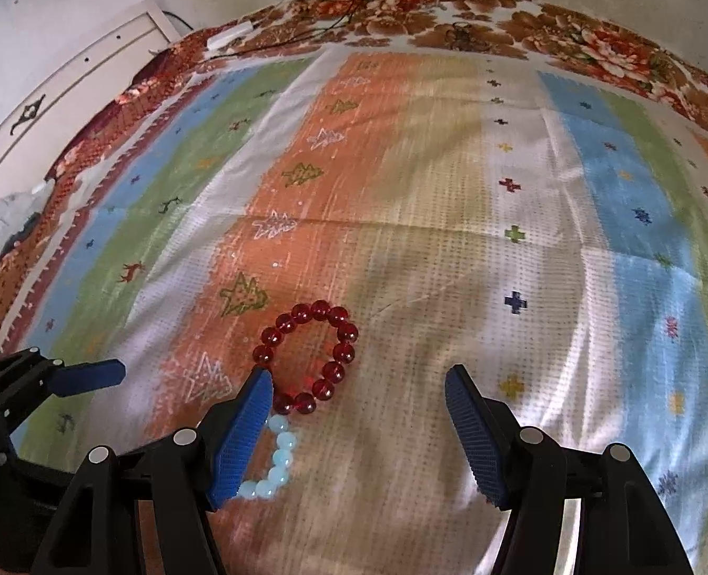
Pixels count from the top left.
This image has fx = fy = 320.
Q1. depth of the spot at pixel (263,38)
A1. Approximately 60.7 cm.

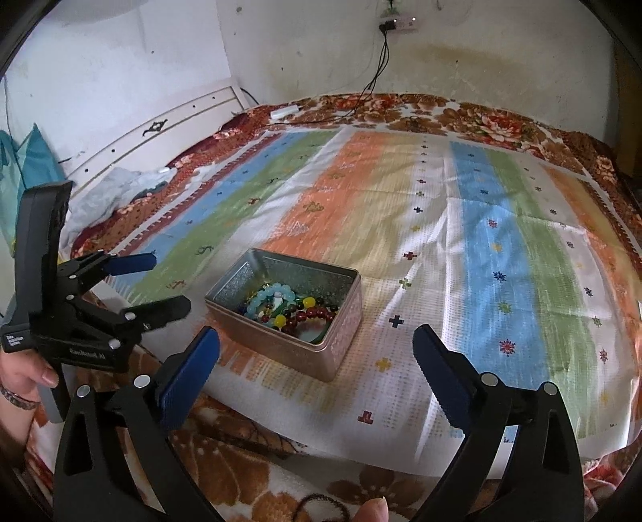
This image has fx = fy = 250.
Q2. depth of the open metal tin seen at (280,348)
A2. Approximately 21.0 cm.

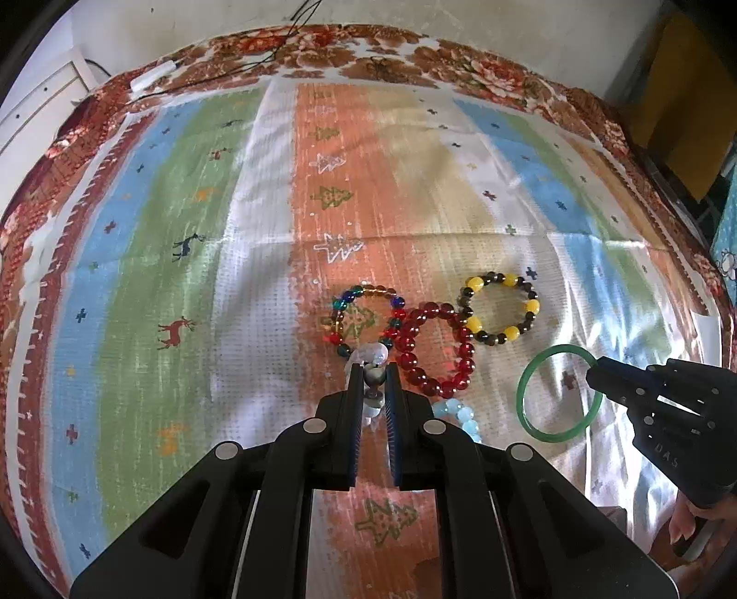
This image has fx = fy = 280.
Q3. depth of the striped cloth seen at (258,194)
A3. Approximately 26.0 cm.

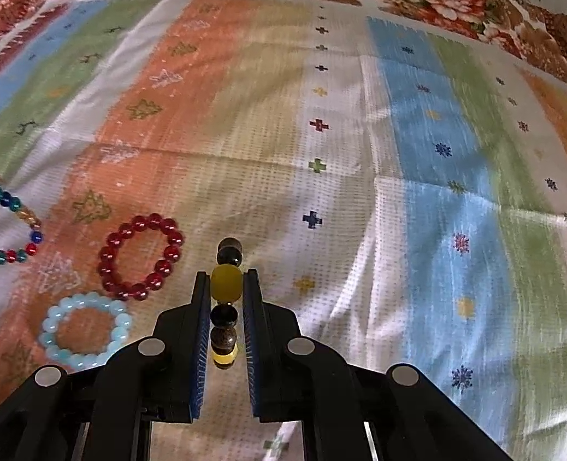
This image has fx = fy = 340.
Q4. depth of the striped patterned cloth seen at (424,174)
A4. Approximately 31.0 cm.

